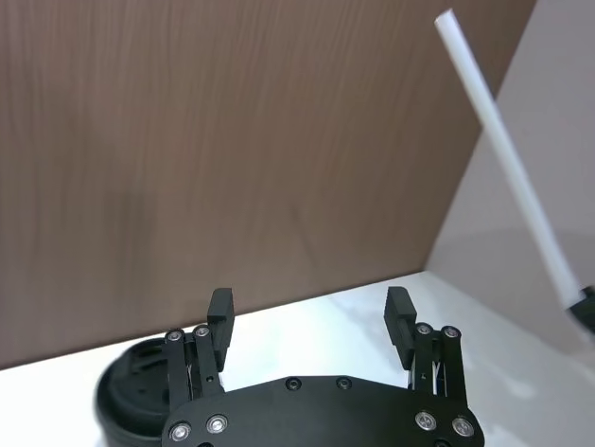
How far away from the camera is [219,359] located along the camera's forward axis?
0.509ft

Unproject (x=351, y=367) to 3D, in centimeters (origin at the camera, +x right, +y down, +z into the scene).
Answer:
(7.3, 19.7, 50.5)

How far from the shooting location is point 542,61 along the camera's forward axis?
614mm

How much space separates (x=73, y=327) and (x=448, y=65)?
0.631m

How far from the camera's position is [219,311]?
16.7 centimetres

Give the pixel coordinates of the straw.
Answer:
[506,156]

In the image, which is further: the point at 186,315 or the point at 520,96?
the point at 520,96

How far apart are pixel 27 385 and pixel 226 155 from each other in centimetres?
30.1

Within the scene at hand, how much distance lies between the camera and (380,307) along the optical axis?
0.678 meters

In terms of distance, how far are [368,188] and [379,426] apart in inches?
20.11

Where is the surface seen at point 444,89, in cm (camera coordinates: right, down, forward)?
(23.9, -21.8, 60.4)

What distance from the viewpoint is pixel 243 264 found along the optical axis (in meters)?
0.513

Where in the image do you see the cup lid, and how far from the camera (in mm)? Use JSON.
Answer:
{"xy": [138, 411], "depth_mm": 243}

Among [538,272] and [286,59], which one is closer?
[286,59]

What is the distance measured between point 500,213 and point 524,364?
10.45 inches

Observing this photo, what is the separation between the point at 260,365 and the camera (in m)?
0.462

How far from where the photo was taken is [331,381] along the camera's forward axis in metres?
0.138

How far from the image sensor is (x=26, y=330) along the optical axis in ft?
1.187

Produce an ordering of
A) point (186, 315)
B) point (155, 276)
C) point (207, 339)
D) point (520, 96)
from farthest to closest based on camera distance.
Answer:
1. point (520, 96)
2. point (186, 315)
3. point (155, 276)
4. point (207, 339)
